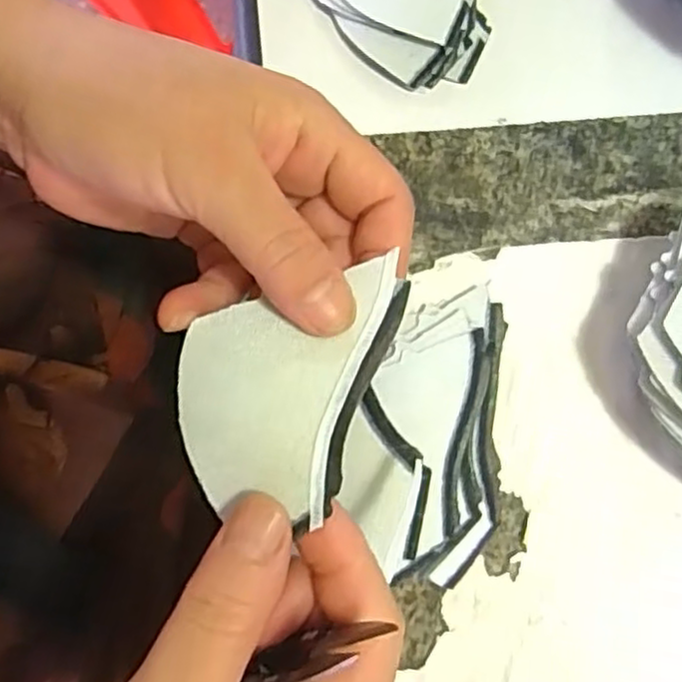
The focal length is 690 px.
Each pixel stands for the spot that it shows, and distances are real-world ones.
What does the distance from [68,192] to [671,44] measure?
0.915 feet

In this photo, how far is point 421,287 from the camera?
28.1 cm

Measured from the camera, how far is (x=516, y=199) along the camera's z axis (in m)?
0.279

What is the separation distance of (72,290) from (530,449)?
0.266 m

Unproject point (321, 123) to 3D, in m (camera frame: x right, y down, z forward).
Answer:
(-0.006, -0.069, 0.215)

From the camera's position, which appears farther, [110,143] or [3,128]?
[3,128]

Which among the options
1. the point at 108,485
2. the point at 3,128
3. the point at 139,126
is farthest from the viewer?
the point at 108,485

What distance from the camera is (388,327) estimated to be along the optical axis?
0.684ft

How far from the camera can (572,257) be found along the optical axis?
0.896 ft

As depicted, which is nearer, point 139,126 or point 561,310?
point 139,126

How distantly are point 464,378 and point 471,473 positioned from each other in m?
0.035

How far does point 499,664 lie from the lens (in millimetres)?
265

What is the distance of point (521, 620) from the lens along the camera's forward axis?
0.266 m

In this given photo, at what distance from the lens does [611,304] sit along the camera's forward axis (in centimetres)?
27.0

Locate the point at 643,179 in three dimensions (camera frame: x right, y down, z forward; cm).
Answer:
(12.9, -6.9, 27.3)

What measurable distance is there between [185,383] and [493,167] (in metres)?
0.155

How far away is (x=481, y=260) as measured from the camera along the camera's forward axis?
0.278 meters

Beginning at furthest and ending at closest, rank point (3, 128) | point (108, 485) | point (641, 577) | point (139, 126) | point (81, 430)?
point (108, 485), point (81, 430), point (641, 577), point (3, 128), point (139, 126)

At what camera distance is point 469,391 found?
260mm

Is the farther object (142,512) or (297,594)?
(142,512)

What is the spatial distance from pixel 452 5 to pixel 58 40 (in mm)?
180

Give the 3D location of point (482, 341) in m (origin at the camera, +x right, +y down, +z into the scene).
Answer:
(0.056, 0.000, 0.264)

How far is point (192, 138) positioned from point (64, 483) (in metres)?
0.238
